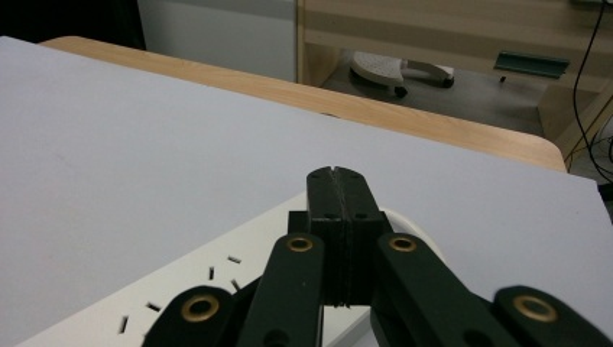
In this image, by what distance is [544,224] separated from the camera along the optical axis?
224 mm

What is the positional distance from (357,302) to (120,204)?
0.213m

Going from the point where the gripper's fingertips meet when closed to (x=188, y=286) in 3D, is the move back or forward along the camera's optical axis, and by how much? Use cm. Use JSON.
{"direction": "forward", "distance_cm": 4.5}

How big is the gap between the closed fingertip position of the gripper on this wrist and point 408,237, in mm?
43

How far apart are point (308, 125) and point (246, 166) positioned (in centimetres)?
8.6

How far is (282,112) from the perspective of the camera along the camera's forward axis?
33.9 cm

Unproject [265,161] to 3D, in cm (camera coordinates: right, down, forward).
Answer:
(-3.5, -1.0, 27.4)

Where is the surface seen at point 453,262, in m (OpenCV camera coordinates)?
(0.094, 0.057, 0.199)

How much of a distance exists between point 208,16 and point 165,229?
4.893 ft

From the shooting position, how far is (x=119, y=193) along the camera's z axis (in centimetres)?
24.1

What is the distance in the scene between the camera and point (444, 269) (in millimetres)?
62

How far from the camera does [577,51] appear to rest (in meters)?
1.012

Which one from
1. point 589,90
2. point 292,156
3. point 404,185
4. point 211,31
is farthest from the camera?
point 211,31

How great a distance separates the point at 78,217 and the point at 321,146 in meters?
0.197

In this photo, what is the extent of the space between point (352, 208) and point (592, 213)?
25.3cm

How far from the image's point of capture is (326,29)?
1.306m

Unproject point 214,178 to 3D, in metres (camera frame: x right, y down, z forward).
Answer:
(-0.074, 0.004, 0.256)

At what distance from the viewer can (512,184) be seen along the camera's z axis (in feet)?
0.839

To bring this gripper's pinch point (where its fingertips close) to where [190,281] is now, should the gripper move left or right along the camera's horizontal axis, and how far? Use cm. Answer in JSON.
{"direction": "left", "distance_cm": 6.8}

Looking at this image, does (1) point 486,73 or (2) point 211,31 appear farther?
(2) point 211,31

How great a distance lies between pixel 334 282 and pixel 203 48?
1.701 m

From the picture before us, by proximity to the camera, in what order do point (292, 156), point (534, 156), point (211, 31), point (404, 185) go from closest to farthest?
point (404, 185) → point (292, 156) → point (534, 156) → point (211, 31)

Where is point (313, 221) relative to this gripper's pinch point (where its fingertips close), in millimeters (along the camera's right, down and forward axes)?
(-7, 6, -34)

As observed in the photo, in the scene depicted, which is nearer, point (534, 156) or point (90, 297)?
point (90, 297)

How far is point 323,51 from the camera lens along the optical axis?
63.01 inches

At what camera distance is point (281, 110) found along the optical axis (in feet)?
1.117

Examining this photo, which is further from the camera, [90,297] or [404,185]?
[404,185]
